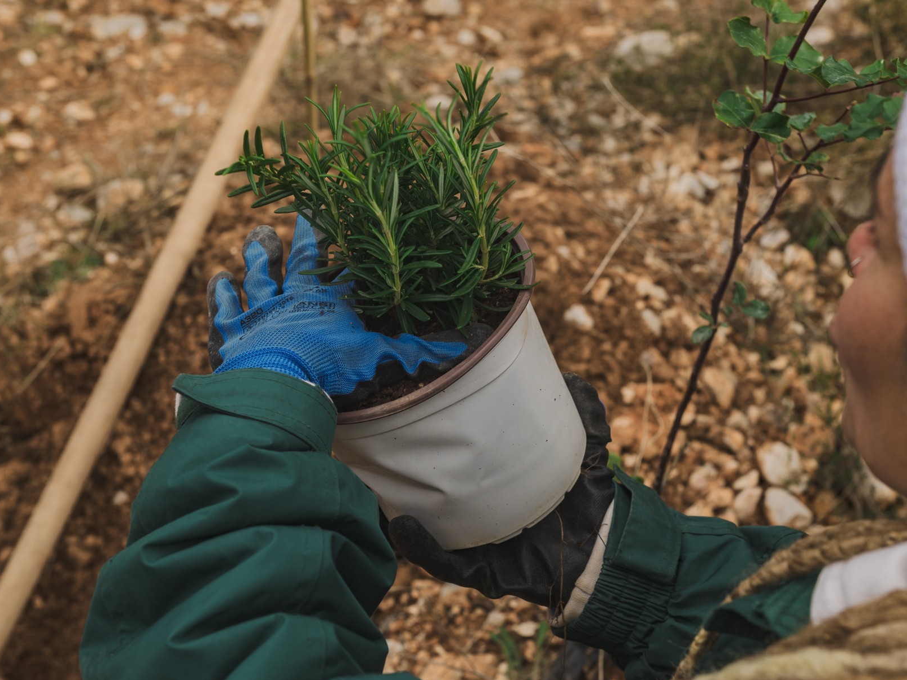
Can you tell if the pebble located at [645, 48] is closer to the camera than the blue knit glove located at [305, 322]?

No.

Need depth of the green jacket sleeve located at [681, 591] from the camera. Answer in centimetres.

65.3

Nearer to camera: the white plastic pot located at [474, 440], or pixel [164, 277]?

white plastic pot located at [474, 440]

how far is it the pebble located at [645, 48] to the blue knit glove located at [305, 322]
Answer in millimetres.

889

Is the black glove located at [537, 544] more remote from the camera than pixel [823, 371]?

No.

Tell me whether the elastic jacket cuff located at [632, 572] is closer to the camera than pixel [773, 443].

Yes.

